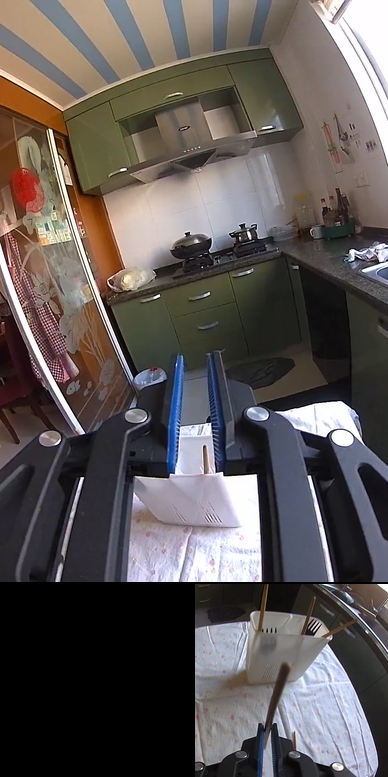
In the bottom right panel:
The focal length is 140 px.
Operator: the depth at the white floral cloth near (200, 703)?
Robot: 24 cm
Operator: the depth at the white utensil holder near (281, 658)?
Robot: 25 cm
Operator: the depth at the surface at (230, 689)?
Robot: 29 cm
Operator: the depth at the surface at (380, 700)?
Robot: 59 cm
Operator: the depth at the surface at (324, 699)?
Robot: 37 cm
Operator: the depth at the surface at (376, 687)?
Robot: 61 cm
